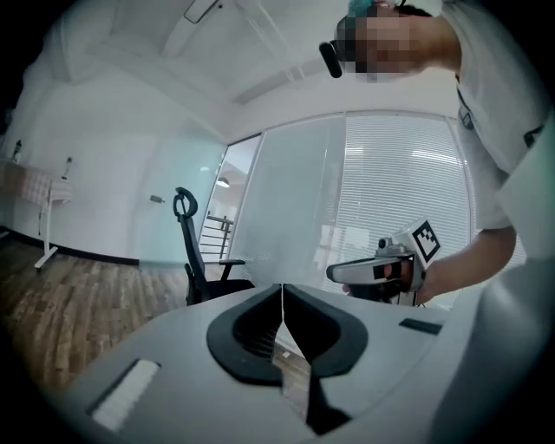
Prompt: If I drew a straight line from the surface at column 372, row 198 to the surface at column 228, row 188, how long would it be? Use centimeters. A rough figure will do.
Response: 223 cm

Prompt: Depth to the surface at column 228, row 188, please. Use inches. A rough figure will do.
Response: 91 in

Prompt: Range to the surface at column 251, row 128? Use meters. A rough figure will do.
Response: 1.85 m

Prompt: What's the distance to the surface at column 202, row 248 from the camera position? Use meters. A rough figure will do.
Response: 2.30 m

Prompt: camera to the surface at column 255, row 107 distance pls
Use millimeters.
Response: 2026 mm

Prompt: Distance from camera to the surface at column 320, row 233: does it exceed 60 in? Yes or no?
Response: no

